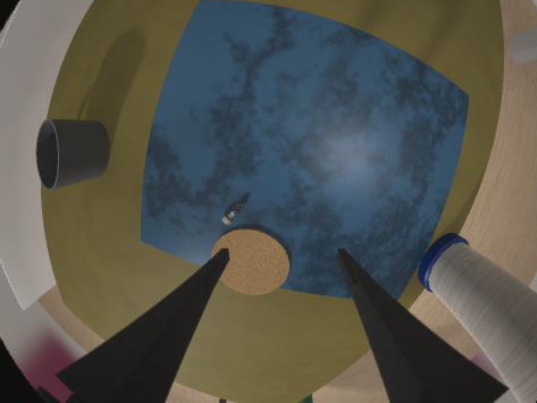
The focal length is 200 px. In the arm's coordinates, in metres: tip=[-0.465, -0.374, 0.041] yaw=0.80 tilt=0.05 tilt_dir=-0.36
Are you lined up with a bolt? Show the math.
Bolt: pixel (232, 213)
Spot straight below the gripper: (283, 215)
Offset right in the picture ≈ -0.049 m
Offset up in the picture ≈ 0.005 m
Picture right, in the arm's axes = (cos(yaw), sin(yaw)) = (cos(0.80), sin(0.80)) = (0.697, 0.717)
Picture up, in the arm's axes = (-sin(yaw), cos(yaw)) = (-0.717, 0.697)
Move = offset right · picture right + offset up · picture up = -0.049 · (0.697, 0.717) + 0.005 · (-0.717, 0.697) = (-0.038, -0.032) m
Target = tip + move = (-0.465, -0.374) + (-0.038, -0.032) = (-0.503, -0.406) m
Distance to move = √((-0.038)² + (-0.032)²) = 0.050 m
Lined up (within 0.02 m)? 0.050 ≥ 0.02, so no
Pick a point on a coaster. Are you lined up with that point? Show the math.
Coaster: pixel (253, 261)
Spot straight below the gripper: (283, 215)
Offset right in the picture ≈ -0.033 m
Offset up in the picture ≈ -0.052 m
Picture right, in the arm's axes = (cos(yaw), sin(yaw)) = (cos(0.80), sin(0.80)) = (0.697, 0.717)
Picture up, in the arm's axes = (-sin(yaw), cos(yaw)) = (-0.717, 0.697)
Move = offset right · picture right + offset up · picture up = -0.033 · (0.697, 0.717) + (-0.052) · (-0.717, 0.697) = (0.014, -0.060) m
Target = tip + move = (-0.465, -0.374) + (0.014, -0.060) = (-0.451, -0.434) m
Distance to move = √(0.014² + (-0.060)²) = 0.062 m
Lined up (within 0.02 m)? 0.062 ≥ 0.02, so no
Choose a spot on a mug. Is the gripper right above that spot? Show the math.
Mug: pixel (76, 152)
Spot straight below the gripper: (283, 215)
Offset right in the picture ≈ -0.219 m
Offset up in the picture ≈ 0.079 m
Picture right, in the arm's axes = (cos(yaw), sin(yaw)) = (cos(0.80), sin(0.80)) = (0.697, 0.717)
Picture up, in the arm's axes = (-sin(yaw), cos(yaw)) = (-0.717, 0.697)
Move = offset right · picture right + offset up · picture up = -0.219 · (0.697, 0.717) + 0.079 · (-0.717, 0.697) = (-0.209, -0.102) m
Target = tip + move = (-0.465, -0.374) + (-0.209, -0.102) = (-0.674, -0.476) m
Distance to move = √((-0.209)² + (-0.102)²) = 0.233 m
Lined up (within 0.02 m)? 0.233 ≥ 0.02, so no
